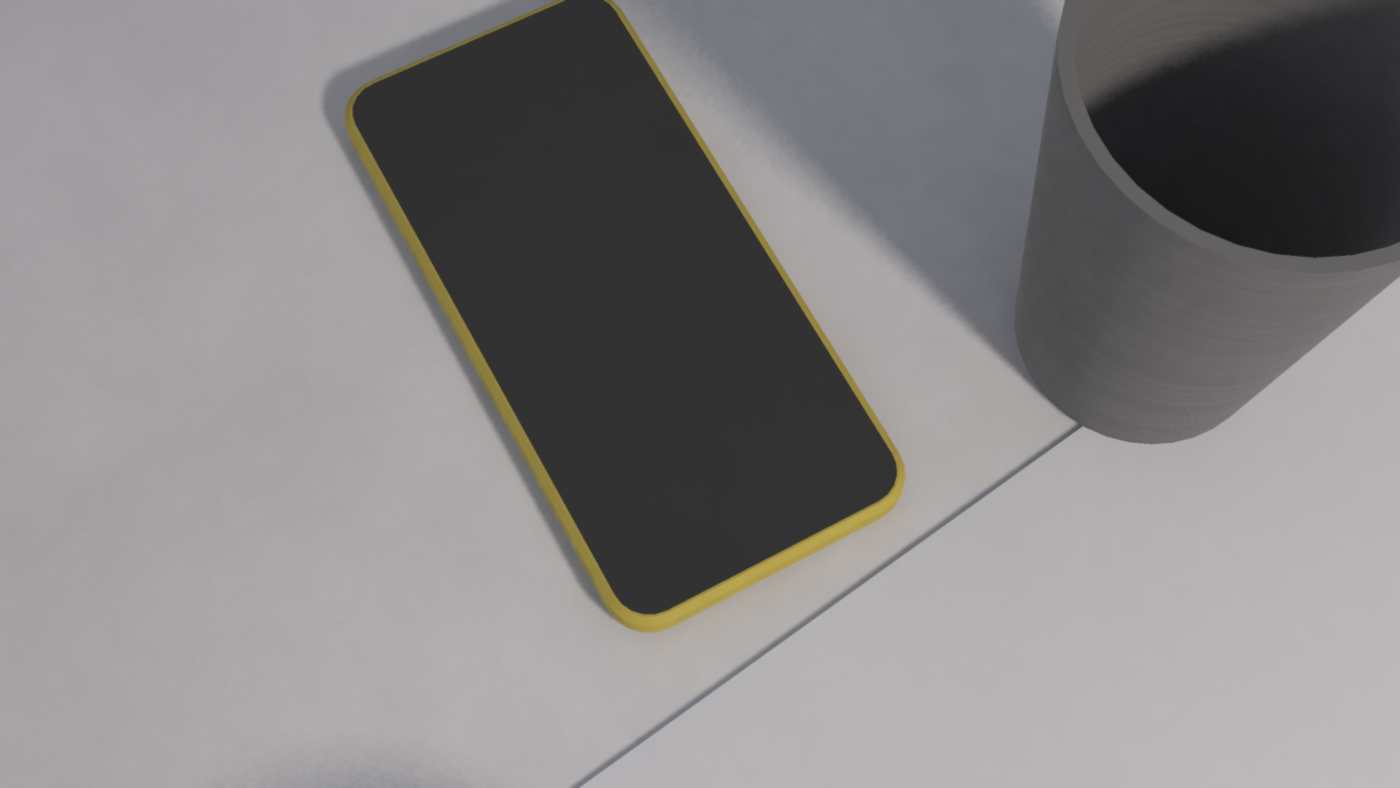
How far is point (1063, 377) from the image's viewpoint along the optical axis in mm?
421

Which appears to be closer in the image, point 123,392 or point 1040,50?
point 123,392

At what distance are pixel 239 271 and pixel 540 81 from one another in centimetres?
8.3

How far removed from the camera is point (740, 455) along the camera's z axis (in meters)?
0.423

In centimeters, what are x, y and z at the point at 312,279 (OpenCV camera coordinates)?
(-8.9, -2.6, 44.6)

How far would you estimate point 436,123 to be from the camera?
1.488ft

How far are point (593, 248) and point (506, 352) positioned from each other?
0.106 feet

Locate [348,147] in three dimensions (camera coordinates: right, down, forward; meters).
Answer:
(-0.083, -0.058, 0.460)

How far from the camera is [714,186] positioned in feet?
1.475

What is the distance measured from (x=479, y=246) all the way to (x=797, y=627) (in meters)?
0.112

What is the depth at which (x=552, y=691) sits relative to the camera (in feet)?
1.344

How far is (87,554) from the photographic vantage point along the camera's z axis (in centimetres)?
41.8

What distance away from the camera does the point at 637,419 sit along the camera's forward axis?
42.6 cm

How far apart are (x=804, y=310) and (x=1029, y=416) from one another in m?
0.056

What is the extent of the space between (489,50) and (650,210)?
57 mm

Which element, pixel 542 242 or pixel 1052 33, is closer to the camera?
pixel 542 242

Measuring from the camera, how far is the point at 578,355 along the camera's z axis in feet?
1.415

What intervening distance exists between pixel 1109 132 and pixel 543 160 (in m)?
0.129

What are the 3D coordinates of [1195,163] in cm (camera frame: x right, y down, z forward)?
(11.0, -5.1, 43.2)

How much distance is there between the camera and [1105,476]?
0.432m
